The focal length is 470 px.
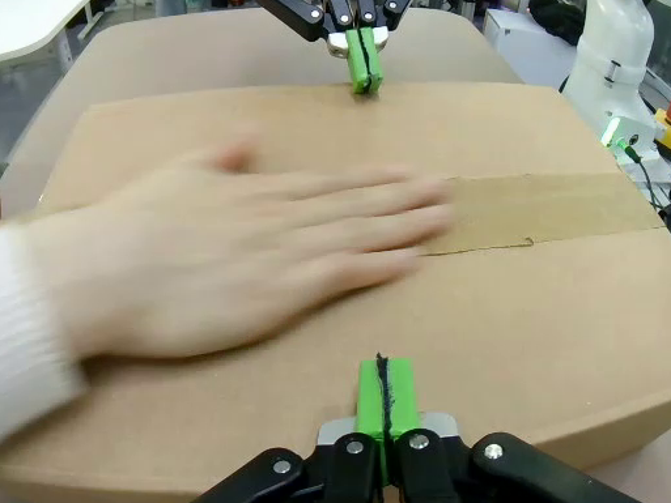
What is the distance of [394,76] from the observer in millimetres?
527

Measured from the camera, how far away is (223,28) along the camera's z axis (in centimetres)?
61.8

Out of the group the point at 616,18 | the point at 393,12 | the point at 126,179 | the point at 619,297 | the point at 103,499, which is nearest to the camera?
the point at 103,499

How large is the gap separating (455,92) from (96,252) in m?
0.250

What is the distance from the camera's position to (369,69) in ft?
0.899

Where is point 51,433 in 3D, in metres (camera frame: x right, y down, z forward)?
(-0.105, 0.067, 0.145)

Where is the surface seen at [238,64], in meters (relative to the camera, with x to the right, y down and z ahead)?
(-0.118, -0.227, 0.538)

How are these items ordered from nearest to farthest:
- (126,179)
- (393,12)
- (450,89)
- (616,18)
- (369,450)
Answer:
(369,450), (126,179), (393,12), (450,89), (616,18)

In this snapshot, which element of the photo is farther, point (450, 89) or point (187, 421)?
point (450, 89)

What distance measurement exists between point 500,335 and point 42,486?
0.189 meters

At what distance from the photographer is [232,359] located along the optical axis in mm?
170

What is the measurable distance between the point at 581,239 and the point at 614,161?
87mm

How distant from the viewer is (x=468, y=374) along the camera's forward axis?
16.9cm

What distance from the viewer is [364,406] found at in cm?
12.6

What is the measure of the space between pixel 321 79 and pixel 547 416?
452 millimetres

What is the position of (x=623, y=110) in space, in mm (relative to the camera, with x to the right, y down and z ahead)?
(433, -213, 601)

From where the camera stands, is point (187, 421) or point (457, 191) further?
point (457, 191)

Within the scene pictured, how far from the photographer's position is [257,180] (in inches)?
7.86

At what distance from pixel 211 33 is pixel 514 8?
2051 mm

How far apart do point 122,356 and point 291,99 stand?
0.189 metres

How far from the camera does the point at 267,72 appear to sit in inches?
20.69

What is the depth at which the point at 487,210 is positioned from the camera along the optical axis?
0.226 meters
